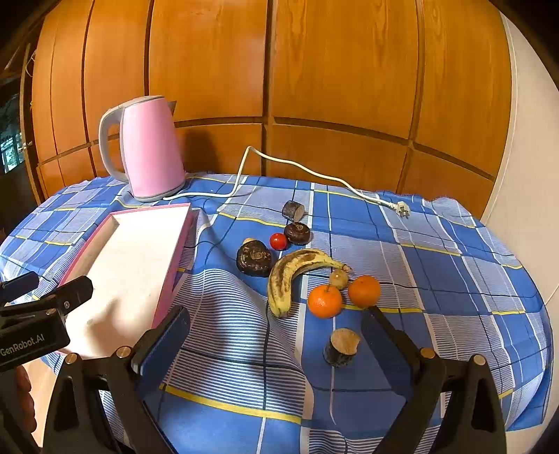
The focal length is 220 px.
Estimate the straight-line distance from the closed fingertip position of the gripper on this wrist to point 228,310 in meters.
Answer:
0.096

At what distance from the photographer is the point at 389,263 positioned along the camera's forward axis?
314 millimetres

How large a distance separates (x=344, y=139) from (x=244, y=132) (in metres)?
0.260

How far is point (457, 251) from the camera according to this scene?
345mm

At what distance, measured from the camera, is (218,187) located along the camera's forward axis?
0.489m

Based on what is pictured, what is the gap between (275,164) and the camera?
55.4 cm

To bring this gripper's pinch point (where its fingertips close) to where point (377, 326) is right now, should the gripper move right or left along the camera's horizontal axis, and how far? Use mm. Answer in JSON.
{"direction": "right", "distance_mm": 46}

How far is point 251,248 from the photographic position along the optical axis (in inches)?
11.17

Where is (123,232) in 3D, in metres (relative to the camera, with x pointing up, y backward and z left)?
(0.022, -0.339, 0.291)

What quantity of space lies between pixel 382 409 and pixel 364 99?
0.586 m

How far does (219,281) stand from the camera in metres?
0.235

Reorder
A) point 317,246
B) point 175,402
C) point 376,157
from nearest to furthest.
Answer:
point 175,402, point 317,246, point 376,157

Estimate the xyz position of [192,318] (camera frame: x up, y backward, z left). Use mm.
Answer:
(-84, -219, 93)

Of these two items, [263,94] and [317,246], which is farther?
[263,94]

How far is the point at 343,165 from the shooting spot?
1.709ft

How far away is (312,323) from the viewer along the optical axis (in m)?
0.227

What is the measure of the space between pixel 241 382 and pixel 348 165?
536 millimetres

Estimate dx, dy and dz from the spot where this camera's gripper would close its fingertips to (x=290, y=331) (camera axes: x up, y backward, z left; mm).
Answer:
(-58, -89, -15)

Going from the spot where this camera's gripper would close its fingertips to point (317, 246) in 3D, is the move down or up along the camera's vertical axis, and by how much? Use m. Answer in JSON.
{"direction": "up", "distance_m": 0.033}

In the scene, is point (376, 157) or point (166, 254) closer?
point (166, 254)

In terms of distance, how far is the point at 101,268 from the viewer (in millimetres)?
259

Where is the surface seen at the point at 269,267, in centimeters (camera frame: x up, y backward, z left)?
(-3.1, -27.9, 0.7)

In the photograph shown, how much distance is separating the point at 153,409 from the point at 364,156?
63.2 cm

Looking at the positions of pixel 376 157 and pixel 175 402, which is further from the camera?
pixel 376 157

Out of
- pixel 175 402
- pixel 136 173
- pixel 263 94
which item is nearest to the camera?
pixel 175 402

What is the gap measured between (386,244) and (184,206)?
37.4 centimetres

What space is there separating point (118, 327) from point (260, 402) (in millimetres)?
180
